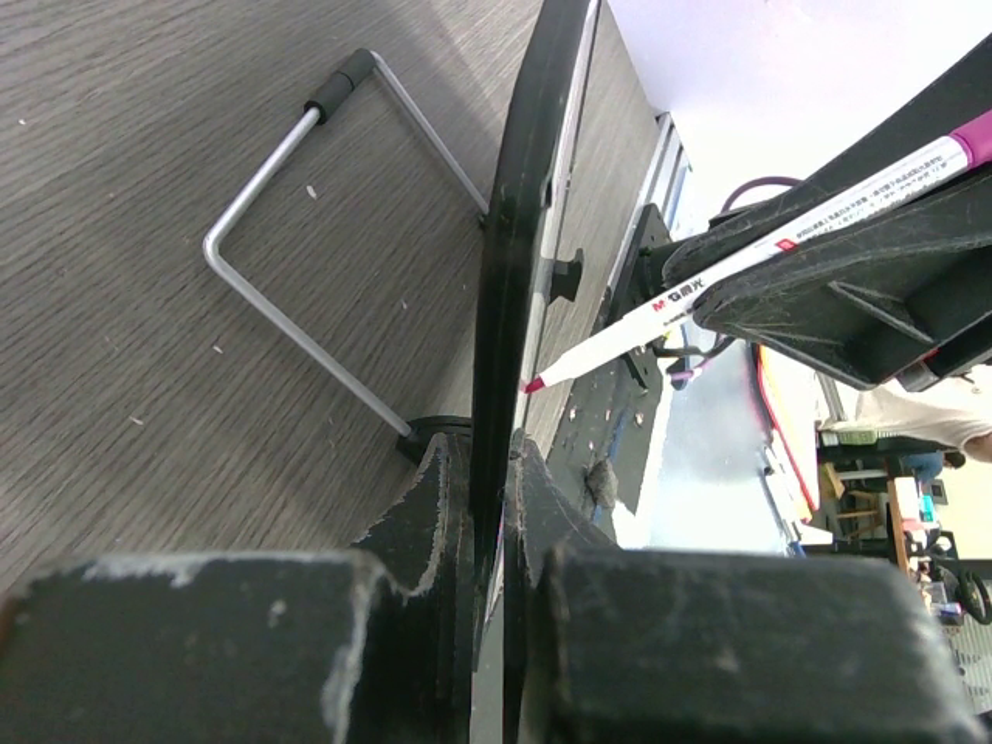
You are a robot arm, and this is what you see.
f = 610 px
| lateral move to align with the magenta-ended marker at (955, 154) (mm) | right 122 |
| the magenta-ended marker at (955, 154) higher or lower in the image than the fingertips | higher |
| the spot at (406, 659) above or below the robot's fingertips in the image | below |
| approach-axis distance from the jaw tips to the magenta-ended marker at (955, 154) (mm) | 61 |
